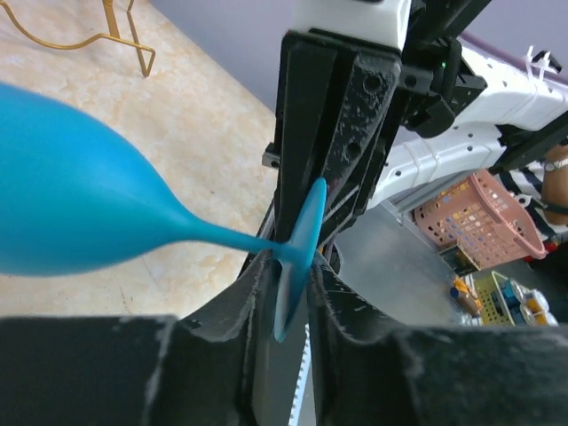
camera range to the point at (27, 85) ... 0.385 m
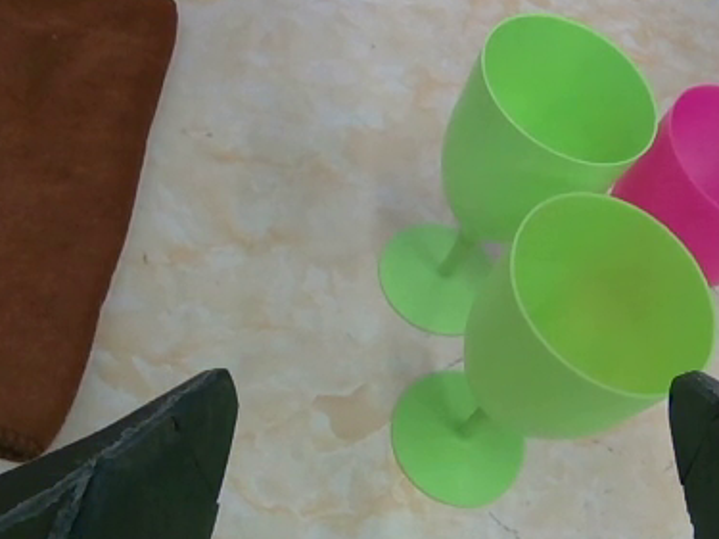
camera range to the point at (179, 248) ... 0.411 m
